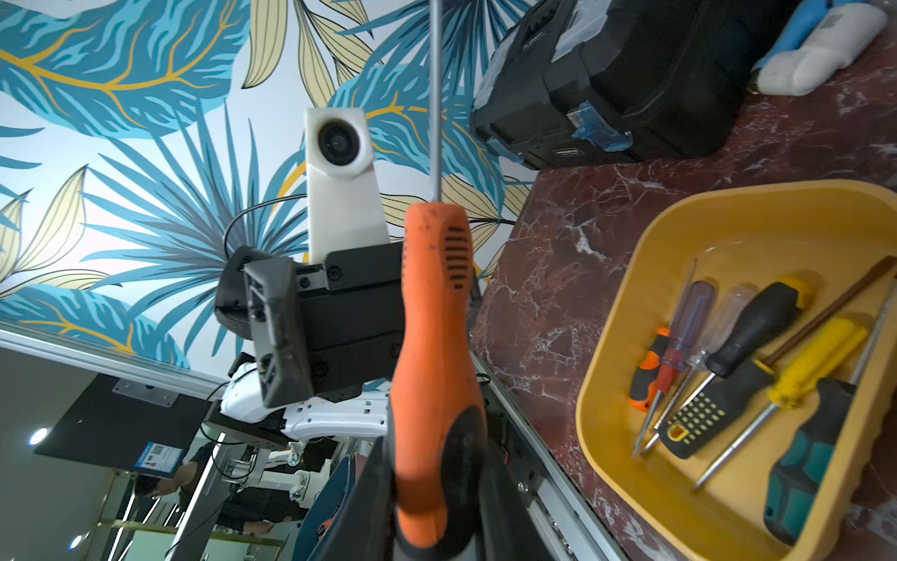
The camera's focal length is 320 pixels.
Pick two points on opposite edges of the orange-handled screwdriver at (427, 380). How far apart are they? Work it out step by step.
Real size: about 2.1 cm
Edge pixels: (393, 382), (475, 379)
Size in the image = sqrt((475 - 393)^2 + (382 - 379)^2) = 82 px
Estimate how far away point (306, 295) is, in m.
0.17
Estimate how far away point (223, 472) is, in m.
0.72
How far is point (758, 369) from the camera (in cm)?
23.8
